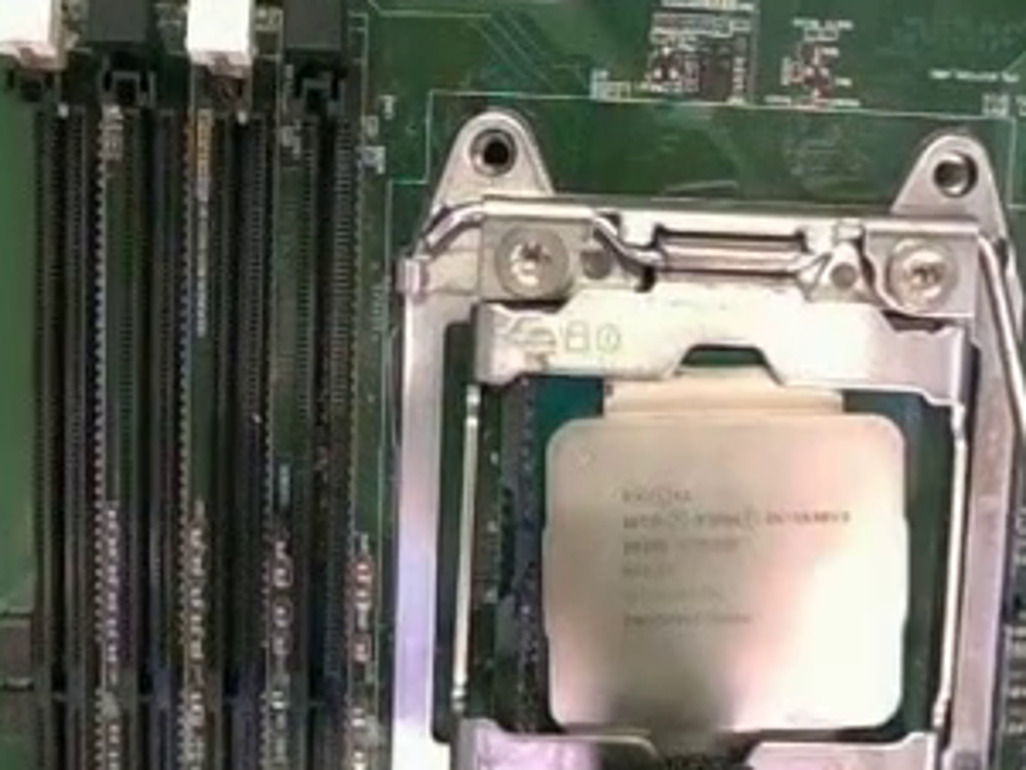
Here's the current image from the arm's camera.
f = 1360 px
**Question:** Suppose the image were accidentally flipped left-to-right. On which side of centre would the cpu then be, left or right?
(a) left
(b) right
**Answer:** a

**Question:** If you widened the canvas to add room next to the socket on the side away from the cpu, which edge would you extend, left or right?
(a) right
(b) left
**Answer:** b

